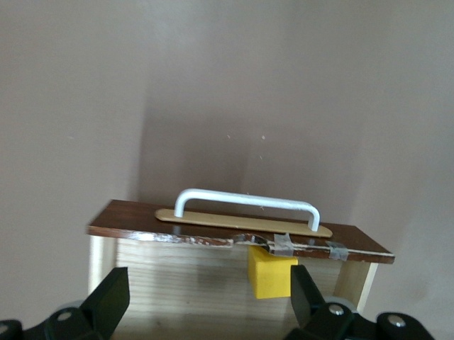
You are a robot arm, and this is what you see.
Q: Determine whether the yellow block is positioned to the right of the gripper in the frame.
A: yes
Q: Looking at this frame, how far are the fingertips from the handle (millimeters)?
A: approximately 140 mm
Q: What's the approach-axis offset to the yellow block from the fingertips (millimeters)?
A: approximately 132 mm
